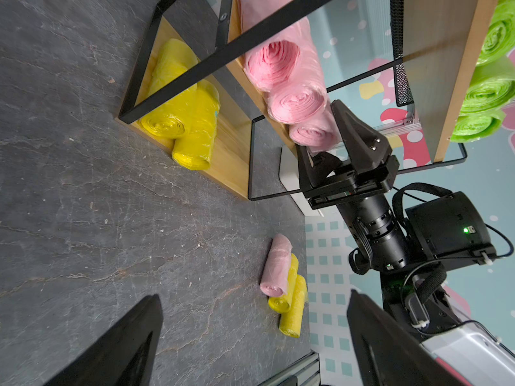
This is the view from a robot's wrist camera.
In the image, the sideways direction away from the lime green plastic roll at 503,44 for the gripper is left.
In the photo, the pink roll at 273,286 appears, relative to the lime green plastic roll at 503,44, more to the left.
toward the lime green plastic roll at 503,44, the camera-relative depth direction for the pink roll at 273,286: closer
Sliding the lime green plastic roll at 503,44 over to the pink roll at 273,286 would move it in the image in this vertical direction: down.
